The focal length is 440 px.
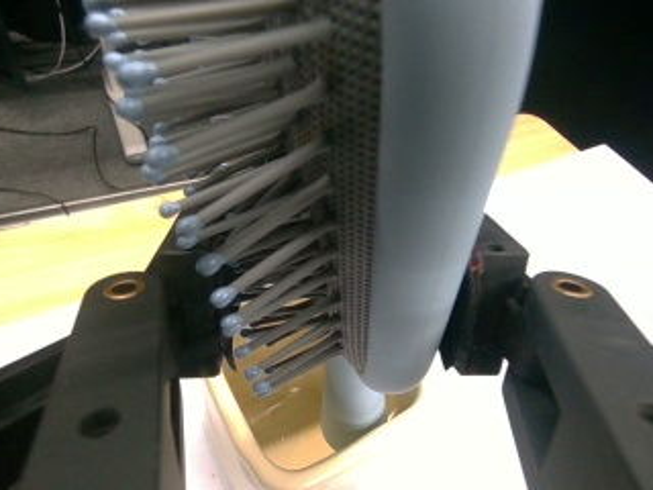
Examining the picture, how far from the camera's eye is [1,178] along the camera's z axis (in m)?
1.162

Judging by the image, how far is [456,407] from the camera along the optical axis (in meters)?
0.288

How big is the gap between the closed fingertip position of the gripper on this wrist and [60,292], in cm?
27.7

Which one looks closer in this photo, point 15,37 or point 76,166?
point 76,166

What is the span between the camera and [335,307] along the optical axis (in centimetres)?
8.9

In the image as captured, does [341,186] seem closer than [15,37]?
Yes

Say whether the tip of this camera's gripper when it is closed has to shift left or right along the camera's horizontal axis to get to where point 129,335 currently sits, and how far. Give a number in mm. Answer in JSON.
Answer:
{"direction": "left", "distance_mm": 29}

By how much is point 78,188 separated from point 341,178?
131.9cm

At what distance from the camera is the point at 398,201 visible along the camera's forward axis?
0.063 metres

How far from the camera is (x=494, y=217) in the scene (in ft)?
1.334

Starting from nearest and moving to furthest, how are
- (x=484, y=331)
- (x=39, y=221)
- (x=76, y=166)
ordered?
(x=484, y=331) < (x=39, y=221) < (x=76, y=166)

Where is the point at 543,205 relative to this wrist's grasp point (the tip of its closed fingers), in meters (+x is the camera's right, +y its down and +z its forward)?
(0.205, -0.033, 0.320)

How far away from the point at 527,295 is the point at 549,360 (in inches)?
0.62

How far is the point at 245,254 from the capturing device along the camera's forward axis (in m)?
0.078

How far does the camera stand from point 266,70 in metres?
0.063

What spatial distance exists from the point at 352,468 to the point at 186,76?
0.468 feet

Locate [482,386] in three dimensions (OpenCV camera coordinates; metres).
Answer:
(0.104, 0.095, 0.300)

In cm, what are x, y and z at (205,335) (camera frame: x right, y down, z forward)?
(-2.4, 1.8, 8.5)

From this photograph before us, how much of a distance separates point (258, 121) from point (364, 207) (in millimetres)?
20

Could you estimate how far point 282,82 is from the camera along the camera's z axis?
6.6cm

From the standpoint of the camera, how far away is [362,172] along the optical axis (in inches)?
2.52

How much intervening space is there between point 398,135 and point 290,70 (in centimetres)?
1.9

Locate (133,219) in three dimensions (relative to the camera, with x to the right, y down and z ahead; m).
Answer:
(-0.160, -0.021, 0.358)

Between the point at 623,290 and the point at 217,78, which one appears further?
the point at 623,290

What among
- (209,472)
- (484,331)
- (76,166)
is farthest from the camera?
(76,166)

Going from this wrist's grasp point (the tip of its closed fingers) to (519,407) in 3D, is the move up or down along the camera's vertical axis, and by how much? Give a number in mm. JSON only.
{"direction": "down", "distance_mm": 33}

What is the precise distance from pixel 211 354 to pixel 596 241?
0.418m
